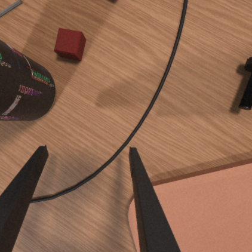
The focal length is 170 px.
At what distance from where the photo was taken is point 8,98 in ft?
0.369

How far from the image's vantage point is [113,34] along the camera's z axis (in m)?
0.177

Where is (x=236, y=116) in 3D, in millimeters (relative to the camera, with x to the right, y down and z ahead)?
(106, -10, 174)

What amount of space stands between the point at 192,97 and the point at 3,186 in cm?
23.4

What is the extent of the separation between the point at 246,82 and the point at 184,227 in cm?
15.4

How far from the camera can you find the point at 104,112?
0.587 feet

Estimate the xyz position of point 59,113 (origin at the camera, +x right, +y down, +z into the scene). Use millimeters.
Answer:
(-74, -14, 181)

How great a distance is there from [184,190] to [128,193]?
0.186 feet

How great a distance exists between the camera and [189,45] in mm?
174

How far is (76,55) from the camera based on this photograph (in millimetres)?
162

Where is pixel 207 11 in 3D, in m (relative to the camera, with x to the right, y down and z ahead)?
(0.080, -0.114, 0.173)

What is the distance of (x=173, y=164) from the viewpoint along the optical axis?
177 mm

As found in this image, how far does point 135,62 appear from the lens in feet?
0.579

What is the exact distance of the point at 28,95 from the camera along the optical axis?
131 mm

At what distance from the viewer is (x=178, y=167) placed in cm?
17.7
